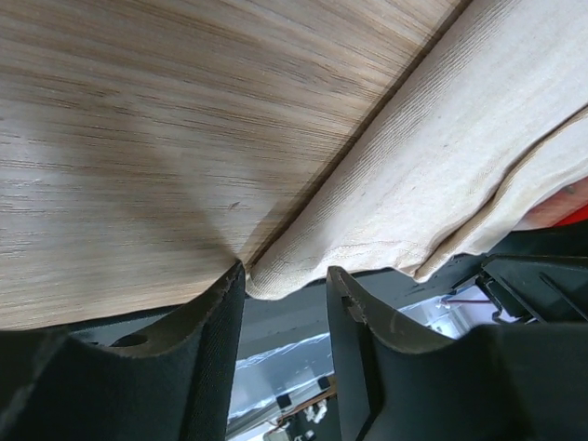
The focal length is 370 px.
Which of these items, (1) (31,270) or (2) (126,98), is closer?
(2) (126,98)

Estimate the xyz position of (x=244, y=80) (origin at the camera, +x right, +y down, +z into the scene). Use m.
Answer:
(-0.010, -0.028, 0.074)

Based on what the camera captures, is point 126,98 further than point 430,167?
No

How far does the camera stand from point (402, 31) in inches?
3.17

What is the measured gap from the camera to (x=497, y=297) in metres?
0.46

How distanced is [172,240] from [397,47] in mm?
81

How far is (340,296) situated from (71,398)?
7.9 cm

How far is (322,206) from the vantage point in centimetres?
12.1

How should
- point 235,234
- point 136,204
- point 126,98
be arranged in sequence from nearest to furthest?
point 126,98 < point 136,204 < point 235,234

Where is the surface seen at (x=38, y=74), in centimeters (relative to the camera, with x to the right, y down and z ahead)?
(-4.0, -2.3, 5.7)

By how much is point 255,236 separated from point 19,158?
77 millimetres

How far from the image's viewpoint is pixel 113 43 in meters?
0.06

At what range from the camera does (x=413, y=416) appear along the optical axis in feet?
0.15

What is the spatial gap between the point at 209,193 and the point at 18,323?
0.08 meters

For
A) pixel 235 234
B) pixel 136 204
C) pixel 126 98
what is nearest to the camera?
pixel 126 98

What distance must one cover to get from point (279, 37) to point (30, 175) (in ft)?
0.18

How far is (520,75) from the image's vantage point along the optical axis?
0.355 feet

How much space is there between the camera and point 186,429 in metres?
0.06

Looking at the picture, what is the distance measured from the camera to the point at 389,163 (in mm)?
113

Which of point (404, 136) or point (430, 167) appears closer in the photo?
point (404, 136)

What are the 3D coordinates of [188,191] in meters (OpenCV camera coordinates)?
(-0.027, -0.008, 0.095)

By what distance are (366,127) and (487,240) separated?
0.18 metres

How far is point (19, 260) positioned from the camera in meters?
0.09
